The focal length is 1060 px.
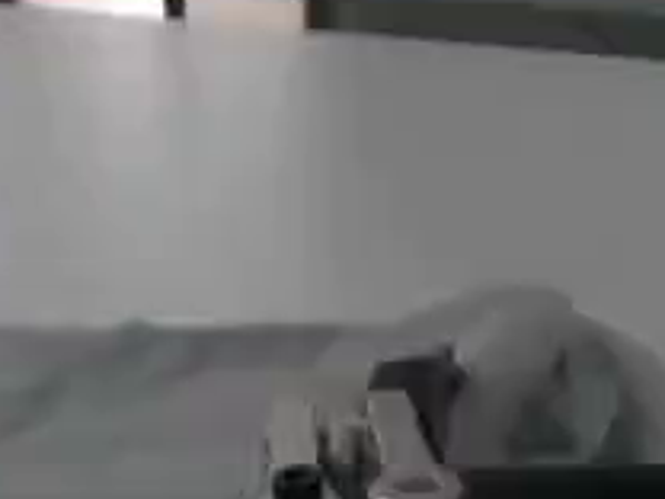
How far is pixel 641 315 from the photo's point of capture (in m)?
0.352

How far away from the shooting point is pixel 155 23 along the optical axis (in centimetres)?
71.2

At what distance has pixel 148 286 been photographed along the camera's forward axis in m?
0.387

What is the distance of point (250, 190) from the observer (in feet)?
1.511

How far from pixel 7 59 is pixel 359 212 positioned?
0.290 m

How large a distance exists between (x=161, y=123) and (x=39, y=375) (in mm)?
226

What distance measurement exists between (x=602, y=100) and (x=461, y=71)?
0.091 m

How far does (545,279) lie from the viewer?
0.377m

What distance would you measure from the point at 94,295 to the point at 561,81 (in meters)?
0.309

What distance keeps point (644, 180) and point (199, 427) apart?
243mm

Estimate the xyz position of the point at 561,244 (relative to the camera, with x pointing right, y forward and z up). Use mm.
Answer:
(88, 404, 1)

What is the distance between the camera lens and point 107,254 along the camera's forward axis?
0.412m

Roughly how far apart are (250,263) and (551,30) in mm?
1151

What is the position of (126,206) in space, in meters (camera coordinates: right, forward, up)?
(-0.078, 0.451, 0.018)

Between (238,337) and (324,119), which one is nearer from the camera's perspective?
(238,337)

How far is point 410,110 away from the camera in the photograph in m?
0.546

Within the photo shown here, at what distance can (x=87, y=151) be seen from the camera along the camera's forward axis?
0.504 metres

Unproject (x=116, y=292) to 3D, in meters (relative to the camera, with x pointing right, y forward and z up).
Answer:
(-0.069, 0.386, -0.014)

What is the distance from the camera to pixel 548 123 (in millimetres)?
527
